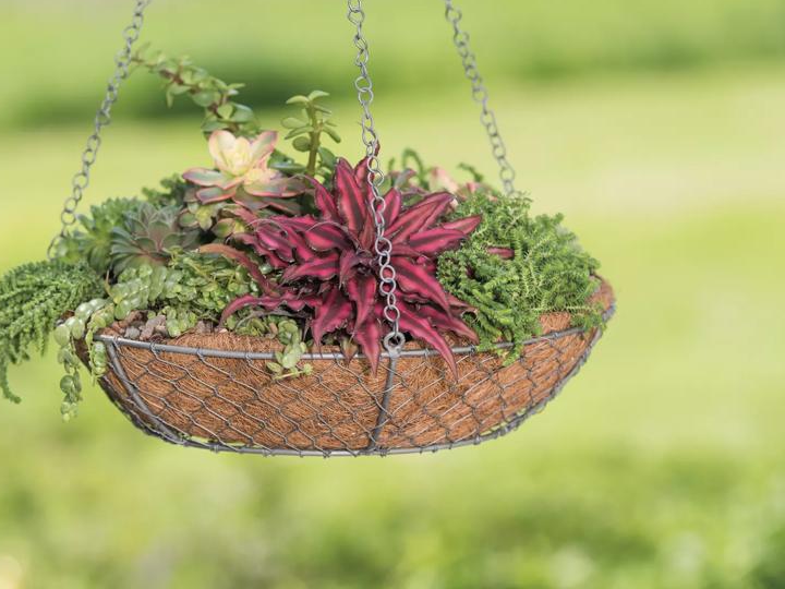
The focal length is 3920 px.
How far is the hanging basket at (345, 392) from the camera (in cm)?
259.9
